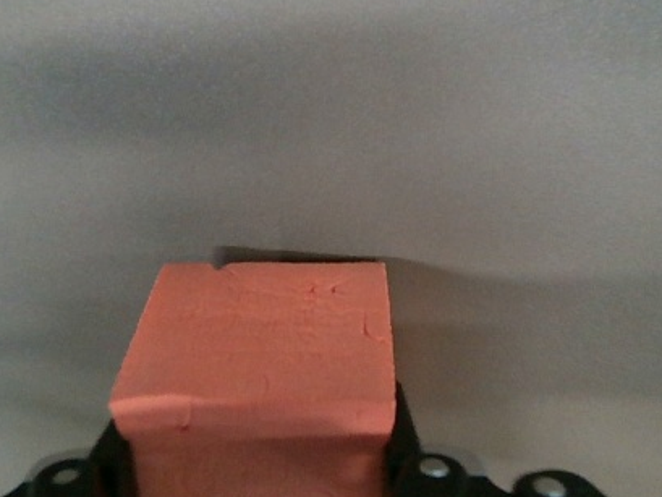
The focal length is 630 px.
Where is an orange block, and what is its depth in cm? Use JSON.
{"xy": [251, 400], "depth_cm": 12.1}
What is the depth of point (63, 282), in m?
0.196
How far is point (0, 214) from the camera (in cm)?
19.2
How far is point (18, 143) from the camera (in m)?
0.181
